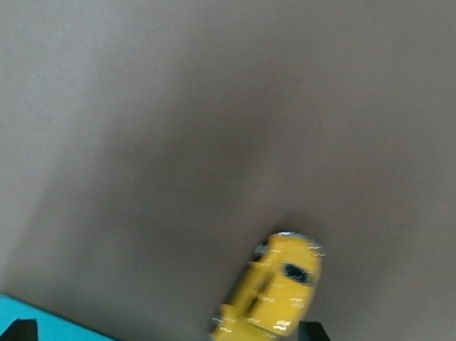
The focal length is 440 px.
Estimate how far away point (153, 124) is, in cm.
27.1
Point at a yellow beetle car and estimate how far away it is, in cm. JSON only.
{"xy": [270, 300], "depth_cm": 27.9}
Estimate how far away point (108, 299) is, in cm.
29.8
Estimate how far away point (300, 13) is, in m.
0.27
